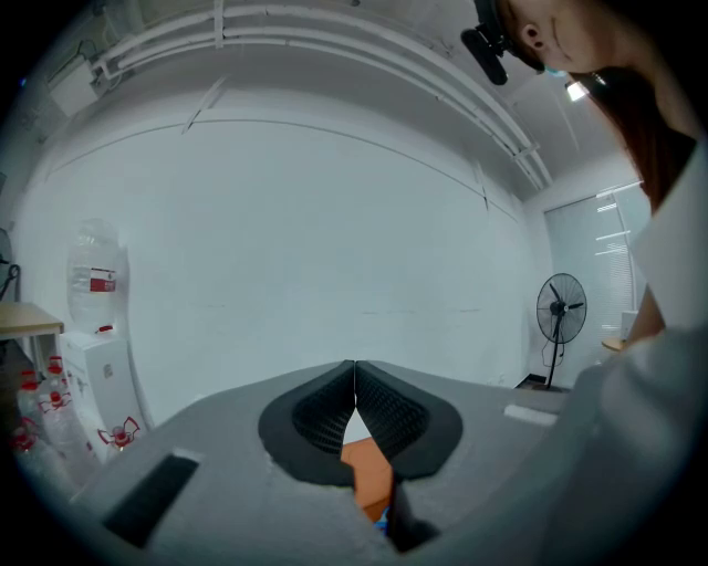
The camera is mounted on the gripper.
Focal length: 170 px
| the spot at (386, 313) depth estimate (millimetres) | 867 |
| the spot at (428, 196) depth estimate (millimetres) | 1078 |
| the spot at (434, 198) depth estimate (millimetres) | 1095 |
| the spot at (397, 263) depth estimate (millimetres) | 922 |
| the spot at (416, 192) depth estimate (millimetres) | 1039 |
